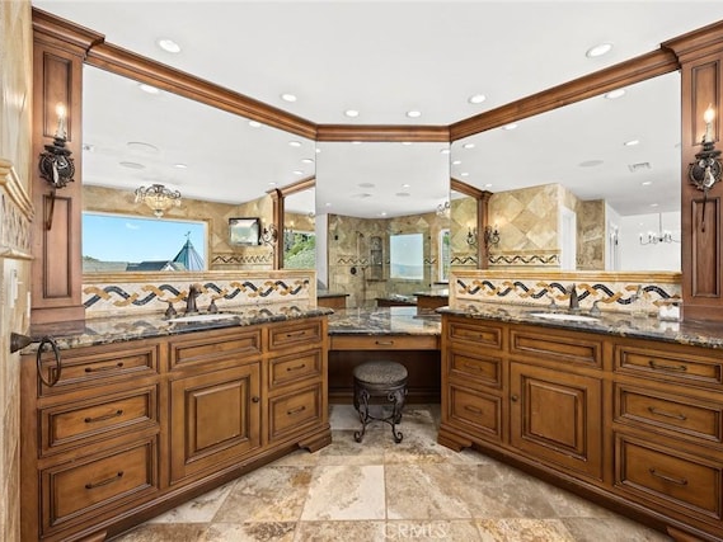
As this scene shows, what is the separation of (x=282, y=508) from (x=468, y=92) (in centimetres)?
280

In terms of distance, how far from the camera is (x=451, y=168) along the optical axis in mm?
3111

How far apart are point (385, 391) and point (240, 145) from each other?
2.16 meters

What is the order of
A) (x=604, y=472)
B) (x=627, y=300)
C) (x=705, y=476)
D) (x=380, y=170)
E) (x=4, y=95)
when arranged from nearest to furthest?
(x=4, y=95)
(x=705, y=476)
(x=604, y=472)
(x=627, y=300)
(x=380, y=170)

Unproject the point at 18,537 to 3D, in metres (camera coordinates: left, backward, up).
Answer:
(1.27, -1.36, -0.99)

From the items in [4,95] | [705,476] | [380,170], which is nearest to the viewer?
[4,95]

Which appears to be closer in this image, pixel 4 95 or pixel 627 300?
pixel 4 95

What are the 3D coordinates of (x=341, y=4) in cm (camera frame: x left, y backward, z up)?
(9, -165, 127)

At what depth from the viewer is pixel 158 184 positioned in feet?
7.70

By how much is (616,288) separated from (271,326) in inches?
86.8

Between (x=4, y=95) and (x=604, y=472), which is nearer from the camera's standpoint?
(x=4, y=95)

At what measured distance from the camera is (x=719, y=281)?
174 centimetres

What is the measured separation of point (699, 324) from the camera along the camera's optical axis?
174 cm

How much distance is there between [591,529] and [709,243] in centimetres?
161

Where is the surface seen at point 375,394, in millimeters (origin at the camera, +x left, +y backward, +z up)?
(-105, -2439, -869)

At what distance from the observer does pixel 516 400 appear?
2035 millimetres

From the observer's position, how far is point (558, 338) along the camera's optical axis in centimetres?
185

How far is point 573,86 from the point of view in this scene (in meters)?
2.25

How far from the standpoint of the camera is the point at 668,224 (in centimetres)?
194

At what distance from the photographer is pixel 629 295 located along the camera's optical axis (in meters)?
2.09

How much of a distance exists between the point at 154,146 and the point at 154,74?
1.42ft

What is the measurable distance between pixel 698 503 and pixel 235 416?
2272 mm

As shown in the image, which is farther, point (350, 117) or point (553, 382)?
point (350, 117)
